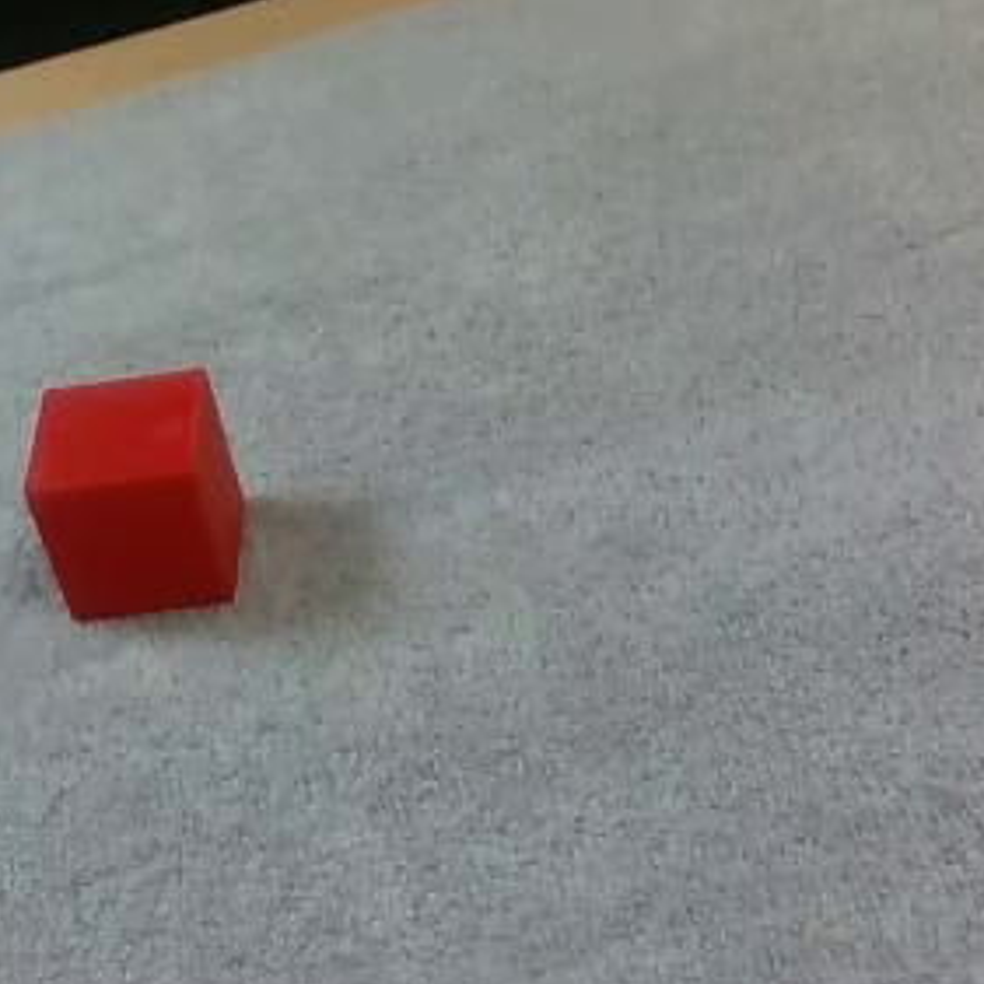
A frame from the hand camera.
> What's the grasp width for the red cube in inches? Number only.
2.0
> What distance separates the red cube from the camera in inches? Number only.
18.0
